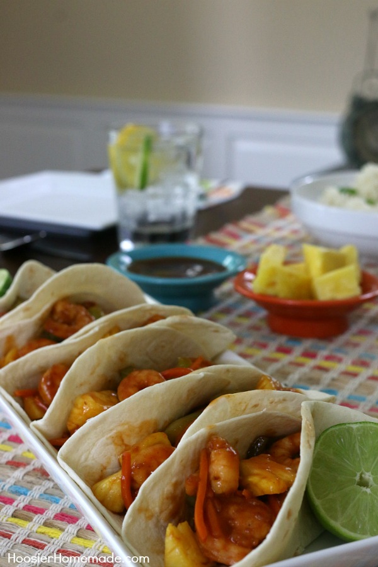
The length of the lemon slice in glass at (131, 156) is about 2.4 inches.
Out of the teal bowl at (182, 284) and the lemon slice in glass at (131, 156), the one further from the camera is the lemon slice in glass.
The real width of the glass of water with ice at (154, 183) is roughly 3.1 inches.
Looking at the flour tortilla at (164, 414) and the glass of water with ice at (154, 183), the camera sits closer to the flour tortilla.
The shredded carrot at (201, 496) appears at a camera distance of 19.7 inches.
The object referred to as the teal bowl at (182, 284) is roughly 4.2 inches long.
